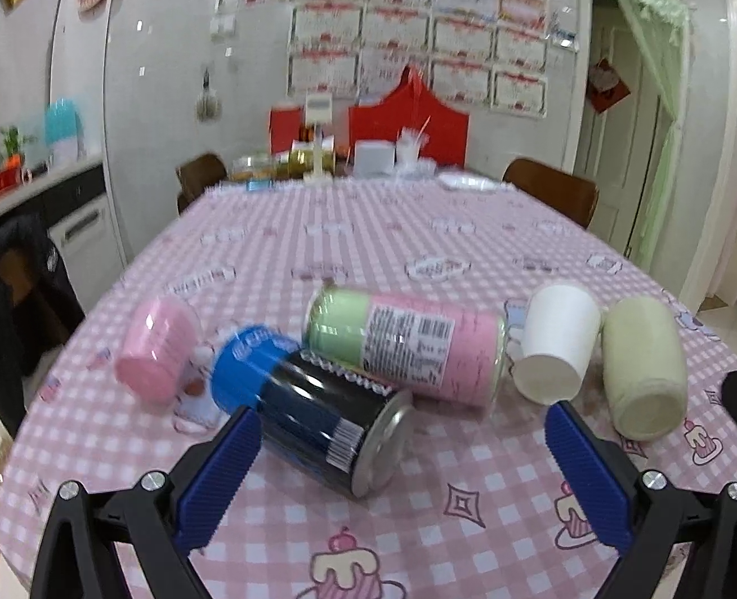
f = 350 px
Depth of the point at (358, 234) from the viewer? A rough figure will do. 54 cm
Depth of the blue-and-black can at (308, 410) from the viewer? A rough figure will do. 17 cm
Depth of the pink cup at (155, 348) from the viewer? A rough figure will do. 22 cm
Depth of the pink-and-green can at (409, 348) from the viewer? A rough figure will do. 22 cm
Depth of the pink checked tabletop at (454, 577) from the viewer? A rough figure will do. 13 cm
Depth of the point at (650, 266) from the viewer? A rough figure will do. 178 cm
